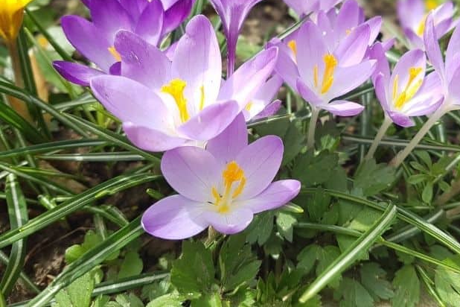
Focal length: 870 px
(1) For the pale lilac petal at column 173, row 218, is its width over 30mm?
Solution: No.
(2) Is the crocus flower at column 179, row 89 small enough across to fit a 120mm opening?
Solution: Yes.
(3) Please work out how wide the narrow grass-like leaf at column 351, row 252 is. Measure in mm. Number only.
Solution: 4
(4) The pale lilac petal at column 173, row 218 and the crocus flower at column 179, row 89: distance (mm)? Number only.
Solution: 37
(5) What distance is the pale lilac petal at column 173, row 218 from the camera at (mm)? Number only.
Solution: 251
